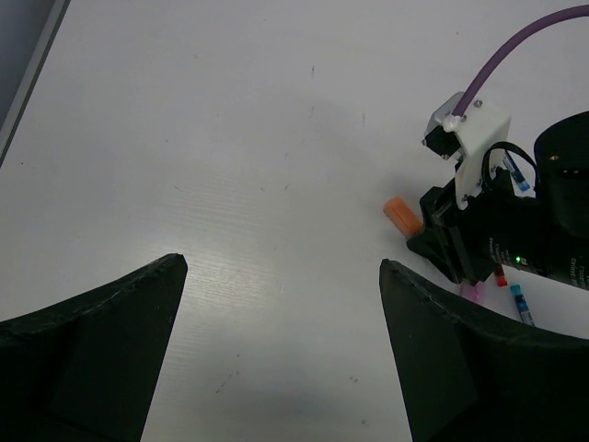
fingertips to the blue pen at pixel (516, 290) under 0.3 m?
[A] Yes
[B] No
[B] No

